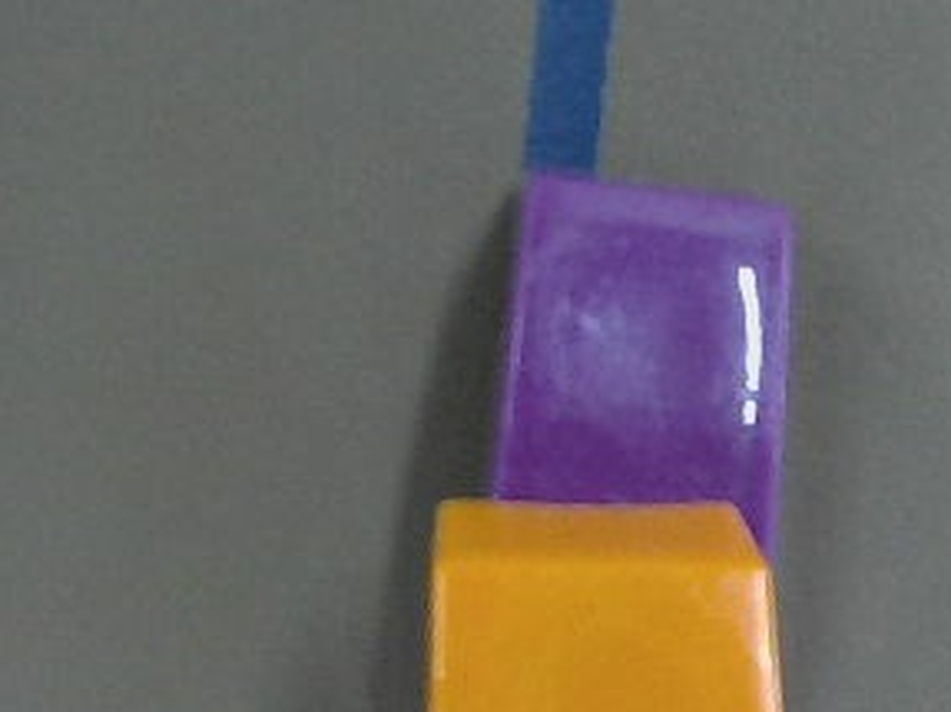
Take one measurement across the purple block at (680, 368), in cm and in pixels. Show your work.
True size ≈ 3.2 cm
Endpoints: (507, 350), (784, 380)
Apparent size = √((784 − 507)² + (380 − 350)²) = 279 px
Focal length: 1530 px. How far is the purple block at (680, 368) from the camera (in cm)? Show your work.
Distance from the camera = focal length × true size ÷ apparent size = 1530 × 3.2 ÷ 279 = 17.5 cm
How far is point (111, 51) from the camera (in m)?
0.200
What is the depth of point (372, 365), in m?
0.200
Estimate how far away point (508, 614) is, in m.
0.141
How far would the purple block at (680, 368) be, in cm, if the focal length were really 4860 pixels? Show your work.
Distance from the camera = focal length × true size ÷ apparent size = 4860 × 3.2 ÷ 279 = 55.7 cm
